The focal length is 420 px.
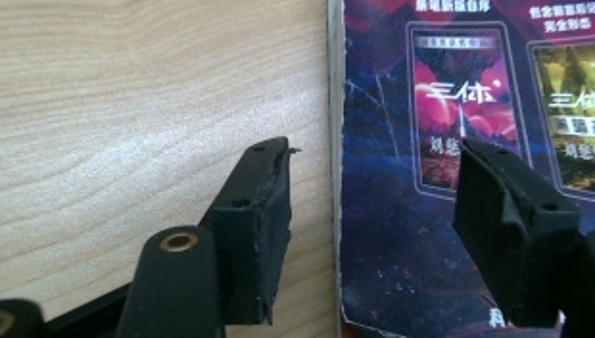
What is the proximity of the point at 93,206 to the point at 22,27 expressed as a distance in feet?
0.21

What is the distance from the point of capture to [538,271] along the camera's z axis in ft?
0.23

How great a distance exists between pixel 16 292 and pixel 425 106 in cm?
12.9

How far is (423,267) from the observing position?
12.2 cm

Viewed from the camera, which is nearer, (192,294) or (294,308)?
(192,294)

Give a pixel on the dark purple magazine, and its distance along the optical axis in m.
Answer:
[542,110], 0.139 m

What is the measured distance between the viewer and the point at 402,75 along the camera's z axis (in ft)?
0.46

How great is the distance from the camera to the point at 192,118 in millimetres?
131

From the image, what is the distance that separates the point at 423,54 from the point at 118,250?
11.6cm

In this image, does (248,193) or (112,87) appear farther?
(112,87)

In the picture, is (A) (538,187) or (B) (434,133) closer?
(A) (538,187)

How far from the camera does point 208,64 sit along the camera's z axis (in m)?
0.14

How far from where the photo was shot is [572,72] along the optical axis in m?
0.14

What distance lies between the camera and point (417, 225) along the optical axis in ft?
0.41

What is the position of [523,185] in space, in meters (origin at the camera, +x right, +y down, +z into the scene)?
(0.042, 0.003, 0.074)

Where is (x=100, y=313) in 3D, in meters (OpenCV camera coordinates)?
(-0.030, 0.022, 0.067)

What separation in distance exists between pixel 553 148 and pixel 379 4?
0.08m

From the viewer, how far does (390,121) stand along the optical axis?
0.14 meters
